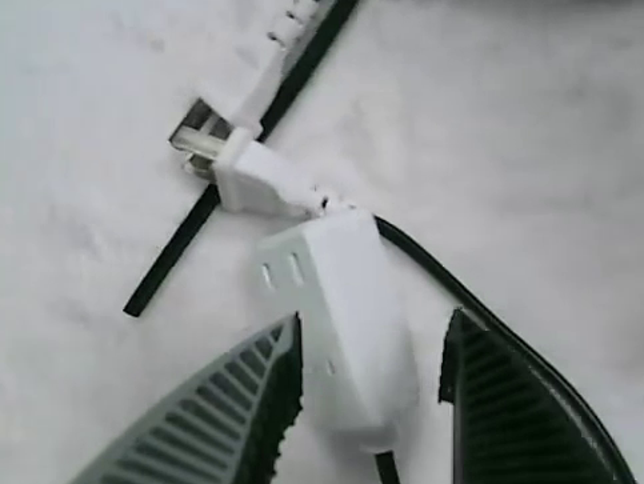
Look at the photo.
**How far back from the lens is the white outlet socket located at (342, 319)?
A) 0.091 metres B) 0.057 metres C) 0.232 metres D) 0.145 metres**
D

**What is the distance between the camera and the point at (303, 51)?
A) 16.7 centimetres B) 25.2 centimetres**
A

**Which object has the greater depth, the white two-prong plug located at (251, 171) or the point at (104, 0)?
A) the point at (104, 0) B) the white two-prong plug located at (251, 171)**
A

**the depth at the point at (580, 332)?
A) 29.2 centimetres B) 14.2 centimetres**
B

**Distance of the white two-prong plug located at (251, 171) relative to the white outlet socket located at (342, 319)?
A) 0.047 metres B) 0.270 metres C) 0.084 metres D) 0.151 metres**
A

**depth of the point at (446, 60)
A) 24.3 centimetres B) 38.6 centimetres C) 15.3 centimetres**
C

